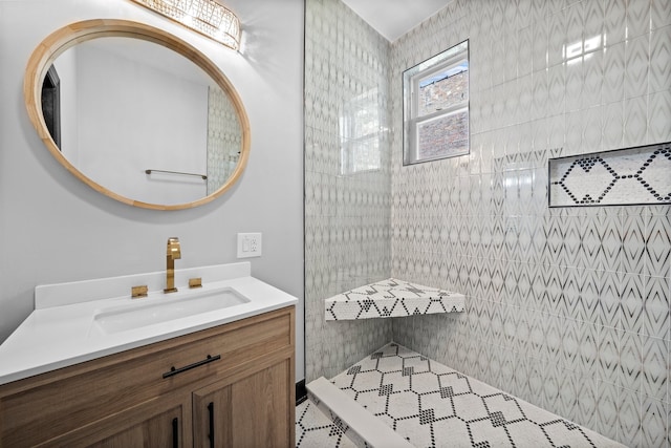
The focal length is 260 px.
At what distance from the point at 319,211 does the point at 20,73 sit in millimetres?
1376

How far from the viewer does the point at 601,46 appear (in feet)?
4.33

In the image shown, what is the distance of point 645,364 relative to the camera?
4.08 ft

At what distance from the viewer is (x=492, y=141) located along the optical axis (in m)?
1.71

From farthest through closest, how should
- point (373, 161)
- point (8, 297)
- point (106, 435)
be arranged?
point (373, 161), point (8, 297), point (106, 435)

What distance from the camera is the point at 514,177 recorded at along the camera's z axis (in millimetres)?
1618

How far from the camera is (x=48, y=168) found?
931mm

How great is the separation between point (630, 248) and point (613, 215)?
17 cm

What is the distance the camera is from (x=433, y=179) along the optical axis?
2.02m

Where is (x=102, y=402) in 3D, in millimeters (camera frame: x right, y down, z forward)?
(-608, 464, 683)

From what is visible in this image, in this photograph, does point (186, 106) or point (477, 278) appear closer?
point (186, 106)

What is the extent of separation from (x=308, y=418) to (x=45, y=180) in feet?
5.44

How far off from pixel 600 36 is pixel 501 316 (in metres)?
1.60

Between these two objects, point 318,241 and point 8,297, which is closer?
point 8,297

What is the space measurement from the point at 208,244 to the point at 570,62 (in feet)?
6.99

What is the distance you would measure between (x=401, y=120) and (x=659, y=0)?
4.57 feet

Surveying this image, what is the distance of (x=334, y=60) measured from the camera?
73.7 inches

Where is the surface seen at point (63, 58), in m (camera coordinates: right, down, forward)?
(-1.02, -0.62, 0.98)

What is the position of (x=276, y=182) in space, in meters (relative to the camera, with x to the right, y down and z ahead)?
(-0.35, -0.25, 1.56)

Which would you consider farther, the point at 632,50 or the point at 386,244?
the point at 386,244

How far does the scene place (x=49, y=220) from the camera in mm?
933

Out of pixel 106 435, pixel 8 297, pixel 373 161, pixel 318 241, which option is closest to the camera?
pixel 106 435

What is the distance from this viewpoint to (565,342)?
57.2 inches
